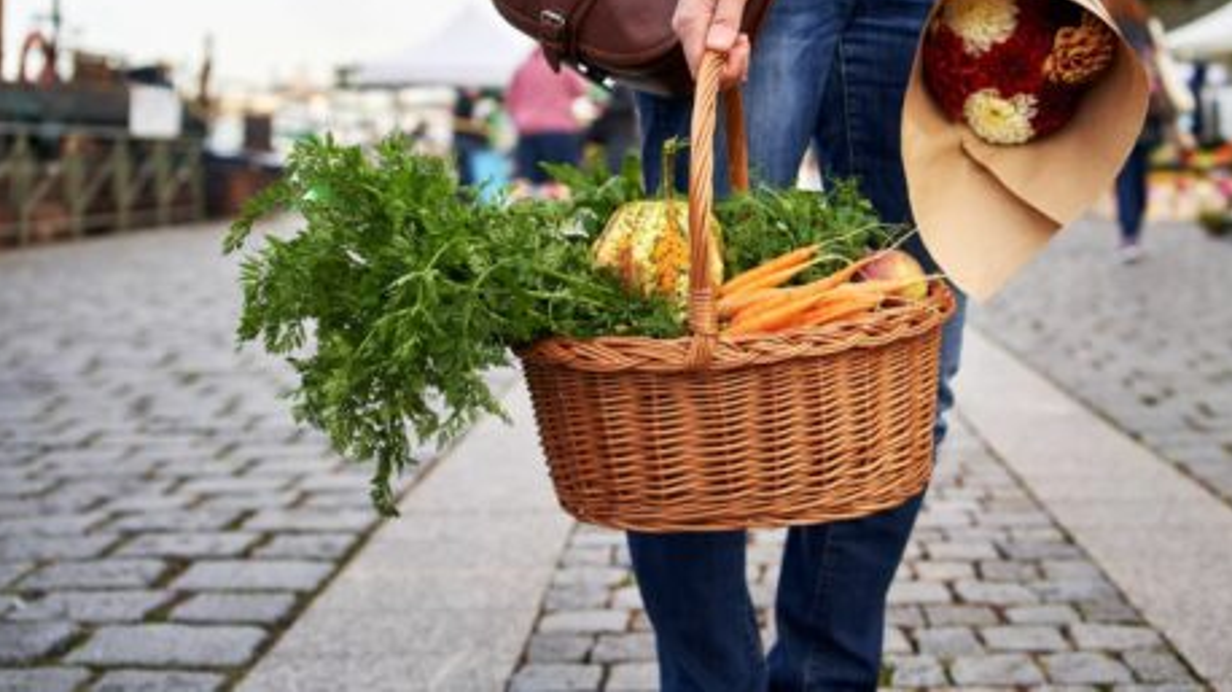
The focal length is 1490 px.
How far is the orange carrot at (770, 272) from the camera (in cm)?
174.3
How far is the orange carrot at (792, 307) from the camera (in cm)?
169.6
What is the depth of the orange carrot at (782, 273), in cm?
170.4
